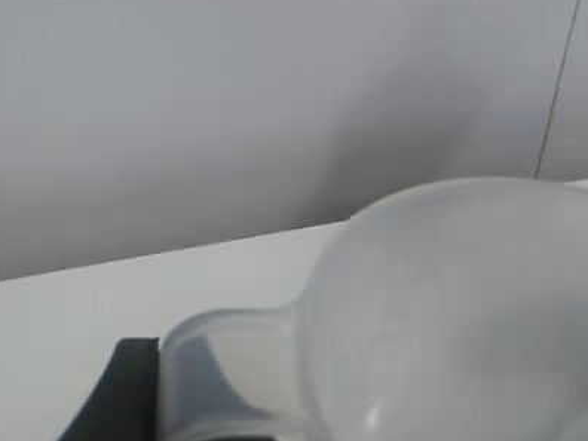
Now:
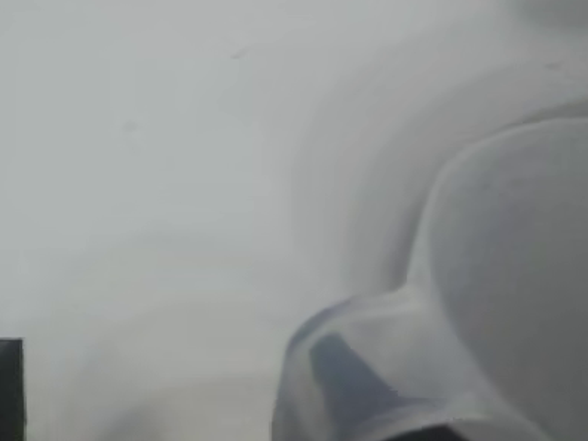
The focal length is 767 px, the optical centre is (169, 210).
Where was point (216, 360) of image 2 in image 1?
out of view
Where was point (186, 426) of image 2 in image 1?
out of view
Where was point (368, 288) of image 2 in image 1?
out of view
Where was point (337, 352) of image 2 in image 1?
on the gripper
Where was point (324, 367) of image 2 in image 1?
on the gripper
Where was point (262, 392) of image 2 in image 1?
out of view
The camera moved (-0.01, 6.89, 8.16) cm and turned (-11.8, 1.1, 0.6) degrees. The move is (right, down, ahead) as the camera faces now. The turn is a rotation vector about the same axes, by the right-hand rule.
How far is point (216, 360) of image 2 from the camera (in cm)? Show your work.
Match in image 1: out of view, so can't triangulate
Estimated depth ≈ 19.4 cm
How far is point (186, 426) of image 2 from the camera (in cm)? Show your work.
Match in image 1: out of view, so can't triangulate
Estimated depth ≈ 18.1 cm
